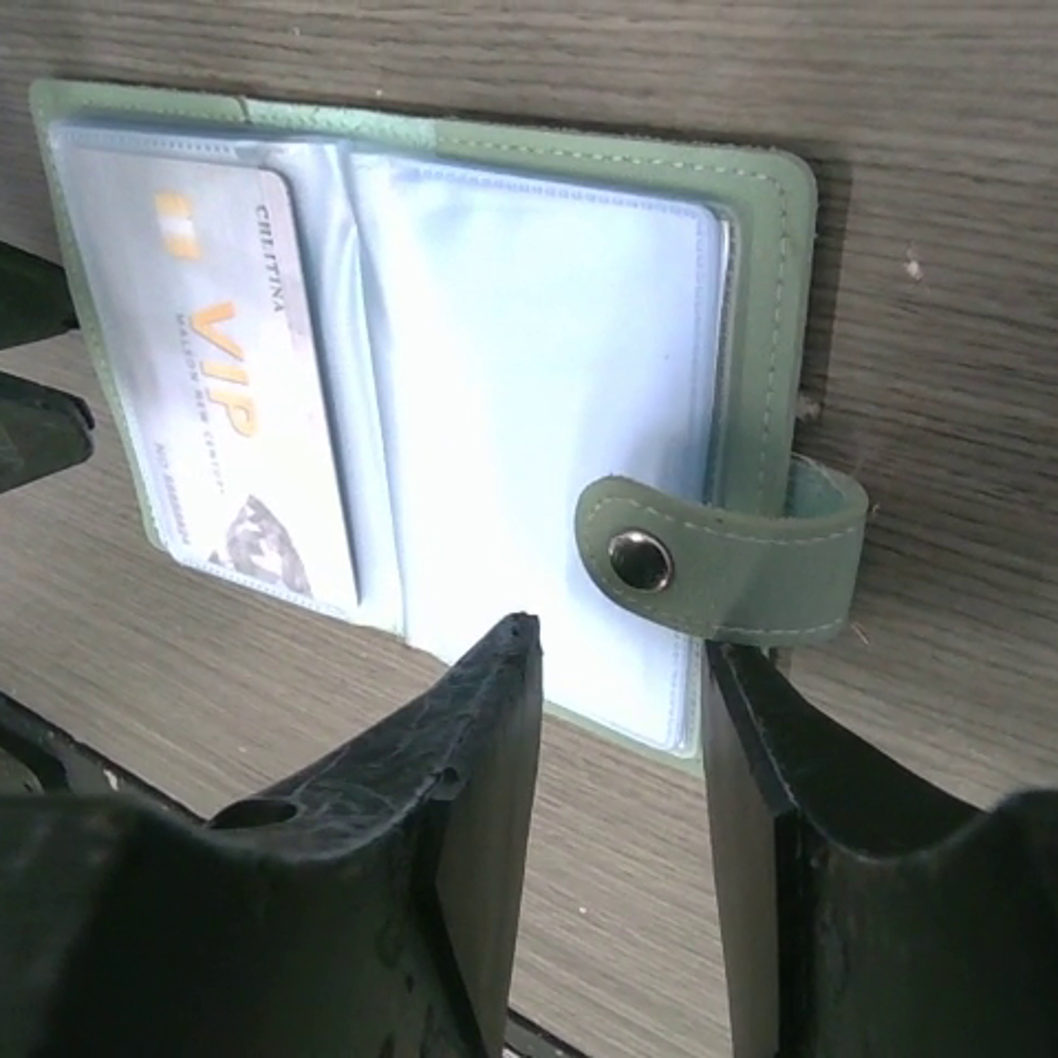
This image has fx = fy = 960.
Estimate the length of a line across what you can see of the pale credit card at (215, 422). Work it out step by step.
Physical span ≈ 8.5 cm
Edges: (170, 160), (242, 579)
Apparent span = √((242 - 170)² + (579 - 160)²) = 425 px
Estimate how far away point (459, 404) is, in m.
0.156
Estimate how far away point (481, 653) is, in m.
0.126
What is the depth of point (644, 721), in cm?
16.9
